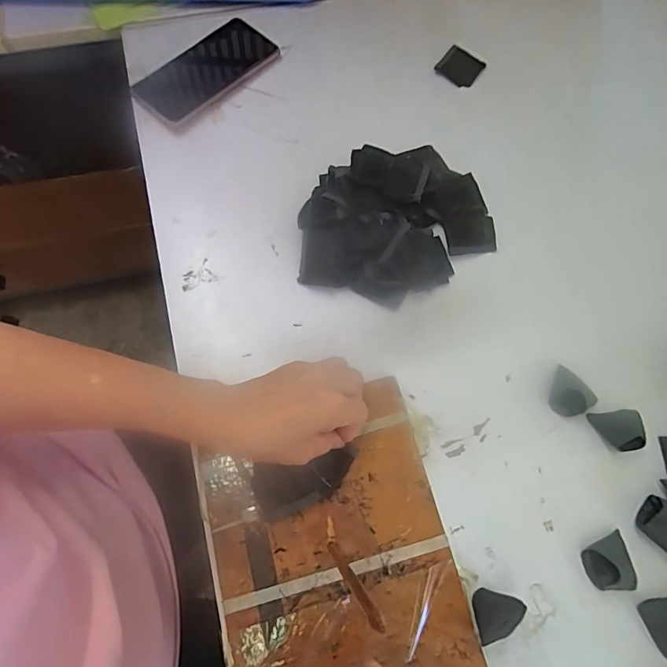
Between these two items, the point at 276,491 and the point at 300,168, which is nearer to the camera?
the point at 276,491

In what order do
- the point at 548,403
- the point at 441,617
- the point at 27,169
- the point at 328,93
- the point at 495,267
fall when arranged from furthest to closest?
the point at 27,169 > the point at 328,93 > the point at 495,267 > the point at 548,403 > the point at 441,617

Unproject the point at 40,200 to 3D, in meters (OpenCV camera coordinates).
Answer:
(-0.520, -0.235, 0.781)

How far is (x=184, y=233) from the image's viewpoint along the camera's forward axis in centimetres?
44.0

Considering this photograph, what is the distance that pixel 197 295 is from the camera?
422mm

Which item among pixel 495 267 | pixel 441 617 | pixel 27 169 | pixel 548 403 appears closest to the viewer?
pixel 441 617

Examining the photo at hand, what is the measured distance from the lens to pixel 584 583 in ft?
1.152

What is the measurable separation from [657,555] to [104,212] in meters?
0.952

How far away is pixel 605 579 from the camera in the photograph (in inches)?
13.38

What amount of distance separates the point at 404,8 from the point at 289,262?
0.390 m

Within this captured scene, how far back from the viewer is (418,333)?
41.7cm

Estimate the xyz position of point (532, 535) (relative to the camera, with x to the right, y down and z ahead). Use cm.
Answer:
(16.4, 16.7, 36.4)

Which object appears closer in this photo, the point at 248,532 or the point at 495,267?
the point at 248,532

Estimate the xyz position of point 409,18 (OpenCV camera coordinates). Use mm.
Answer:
(95, -393, 550)

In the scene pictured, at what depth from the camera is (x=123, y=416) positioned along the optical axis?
277mm

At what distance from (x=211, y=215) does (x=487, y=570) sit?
0.407 metres

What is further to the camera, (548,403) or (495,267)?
(495,267)

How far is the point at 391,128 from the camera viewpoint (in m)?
0.495

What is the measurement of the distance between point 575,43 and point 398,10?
0.732 ft

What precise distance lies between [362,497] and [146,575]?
18.0cm

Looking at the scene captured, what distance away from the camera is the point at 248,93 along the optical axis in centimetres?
50.1

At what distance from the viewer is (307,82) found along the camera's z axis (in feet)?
1.676

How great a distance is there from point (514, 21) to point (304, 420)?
569 millimetres
